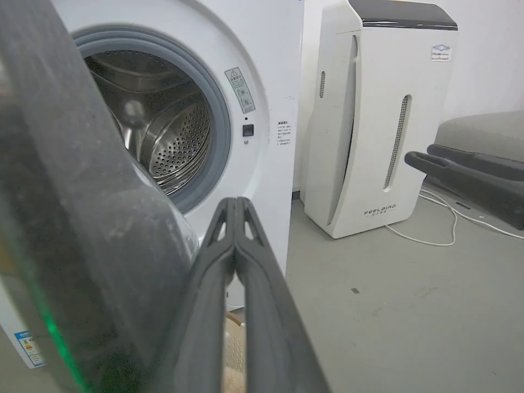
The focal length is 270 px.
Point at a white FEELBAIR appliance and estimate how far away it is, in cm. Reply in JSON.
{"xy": [380, 109], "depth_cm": 76.0}
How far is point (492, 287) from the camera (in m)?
0.749
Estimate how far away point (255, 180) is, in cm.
54.8
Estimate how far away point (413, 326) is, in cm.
65.2
